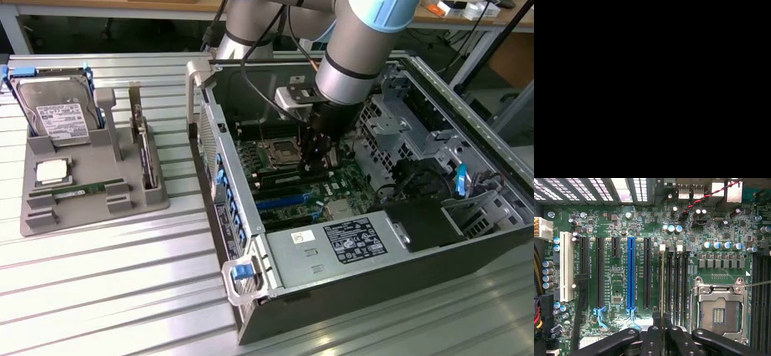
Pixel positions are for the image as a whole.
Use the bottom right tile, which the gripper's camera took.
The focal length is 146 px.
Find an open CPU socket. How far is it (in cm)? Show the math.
Pixel: (719, 315)
Edge pixels: (691, 309), (747, 310)
Span in the image = √((747 - 691)² + (310 - 309)²) = 56 px
True span ≈ 7.7 cm
Depth = focal length × true span / span in the image = 146 × 7.7 / 56 = 20.1 cm
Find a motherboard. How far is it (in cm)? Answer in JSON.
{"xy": [619, 289], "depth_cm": 19.2}
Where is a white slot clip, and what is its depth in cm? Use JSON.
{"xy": [662, 247], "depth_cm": 17.4}
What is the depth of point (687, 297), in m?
0.192
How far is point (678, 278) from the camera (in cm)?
19.1
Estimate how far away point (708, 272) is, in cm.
19.2
